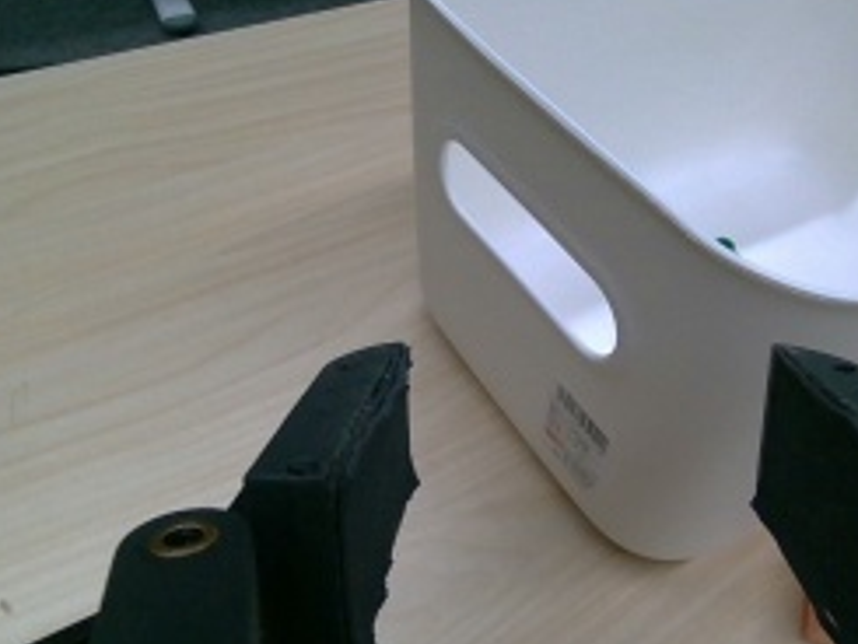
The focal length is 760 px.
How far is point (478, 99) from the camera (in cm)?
19.9
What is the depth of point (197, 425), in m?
0.28
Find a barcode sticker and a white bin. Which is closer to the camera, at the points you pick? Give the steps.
Barcode sticker: at (572, 432), depth ≈ 23.8 cm
White bin: at (681, 96), depth ≈ 35.1 cm
Comparison: 23.8 < 35.1
Closer: barcode sticker
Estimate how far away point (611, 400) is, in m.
0.21
